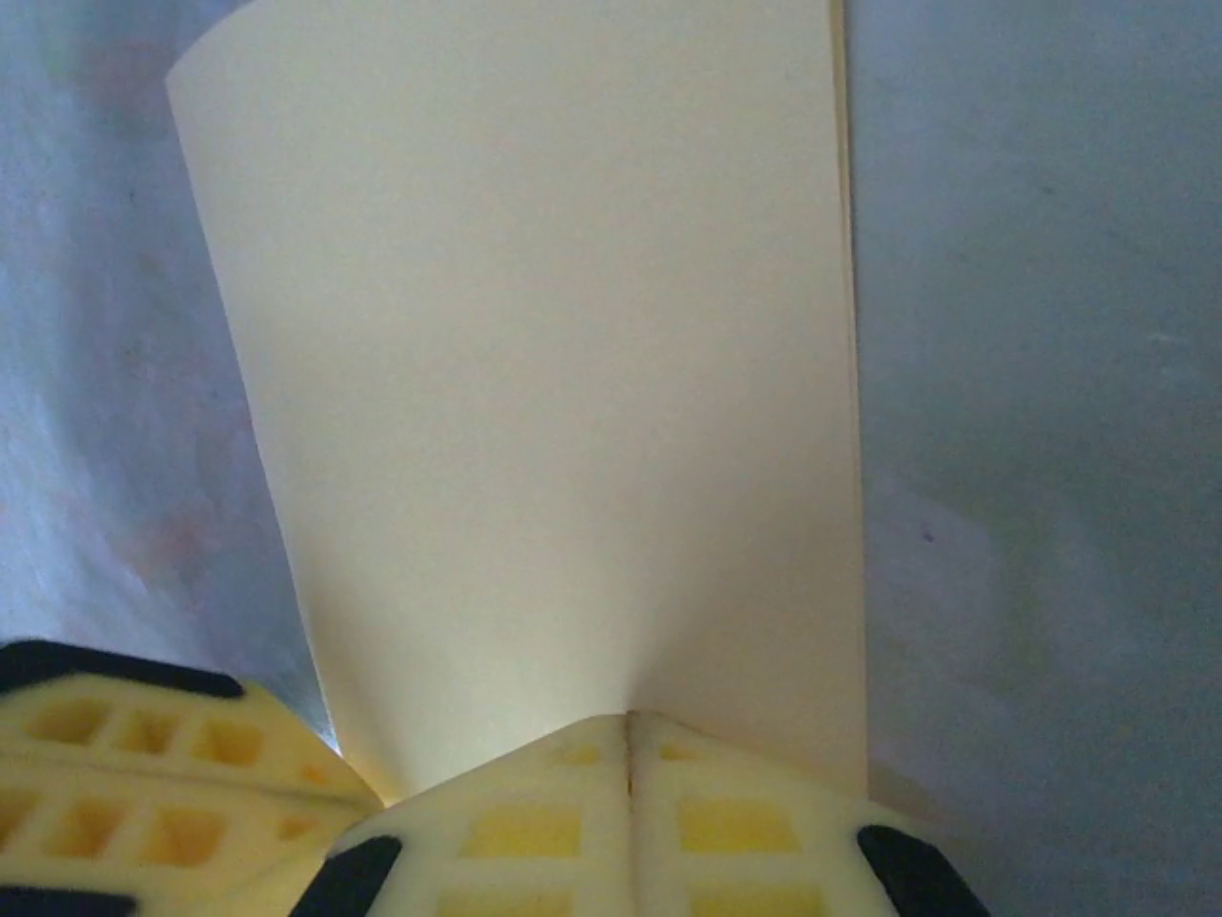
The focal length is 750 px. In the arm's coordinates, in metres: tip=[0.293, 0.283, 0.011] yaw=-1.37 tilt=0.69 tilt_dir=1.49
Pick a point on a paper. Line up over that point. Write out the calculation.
Paper: at (527, 247)
Going straight down, the gripper lands at: (642, 740)
Gap right in the image ≈ -0.014 m
Gap up in the image ≈ 0.061 m
Image right, in the arm's axes = (cos(yaw), sin(yaw)) = (cos(-1.37), sin(-1.37)) = (0.199, -0.980)
Image up, in the arm's axes = (-sin(yaw), cos(yaw)) = (0.980, 0.199)
Move = gap right · image right + gap up · image up = -0.014 · (0.199, -0.980) + 0.061 · (0.980, 0.199) = (0.057, 0.026) m
Target = tip + move = (0.293, 0.283) + (0.057, 0.026) = (0.350, 0.309) m
Distance to move = √(0.057² + 0.026²) = 0.063 m
Lined up to begin with (within 0.02 m)? 0.063 ≥ 0.02, so no
